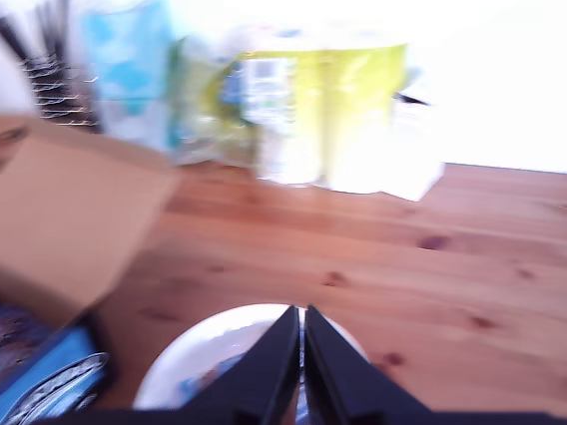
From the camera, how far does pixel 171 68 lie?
733mm

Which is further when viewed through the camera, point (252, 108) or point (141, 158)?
point (252, 108)

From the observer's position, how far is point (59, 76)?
0.814 m

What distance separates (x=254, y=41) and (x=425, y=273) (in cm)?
38.4

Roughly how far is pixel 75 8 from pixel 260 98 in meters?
0.367

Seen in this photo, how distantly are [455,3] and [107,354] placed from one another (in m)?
0.599

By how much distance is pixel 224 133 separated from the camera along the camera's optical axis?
0.743 meters

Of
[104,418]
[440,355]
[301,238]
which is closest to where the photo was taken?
[104,418]

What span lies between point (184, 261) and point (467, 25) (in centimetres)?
49.6

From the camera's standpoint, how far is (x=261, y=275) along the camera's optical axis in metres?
0.545

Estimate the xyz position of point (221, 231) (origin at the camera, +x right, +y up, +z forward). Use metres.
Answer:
(-0.086, -0.027, 0.624)

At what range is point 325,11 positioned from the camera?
2.180 feet

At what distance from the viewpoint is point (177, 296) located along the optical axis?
0.524 meters

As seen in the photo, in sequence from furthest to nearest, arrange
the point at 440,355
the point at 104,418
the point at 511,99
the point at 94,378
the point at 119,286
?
the point at 511,99
the point at 119,286
the point at 440,355
the point at 94,378
the point at 104,418

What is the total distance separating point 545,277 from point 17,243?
1.881 feet

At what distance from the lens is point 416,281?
1.708ft

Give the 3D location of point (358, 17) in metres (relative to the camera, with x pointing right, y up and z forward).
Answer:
(0.108, 0.279, 0.656)

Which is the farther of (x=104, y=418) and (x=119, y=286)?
(x=119, y=286)

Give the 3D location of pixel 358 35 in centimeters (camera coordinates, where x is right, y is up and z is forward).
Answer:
(10.2, 23.9, 61.6)

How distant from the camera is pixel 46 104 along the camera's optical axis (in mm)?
832

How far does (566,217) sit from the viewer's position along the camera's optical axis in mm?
605

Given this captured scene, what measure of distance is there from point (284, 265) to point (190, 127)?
0.321m
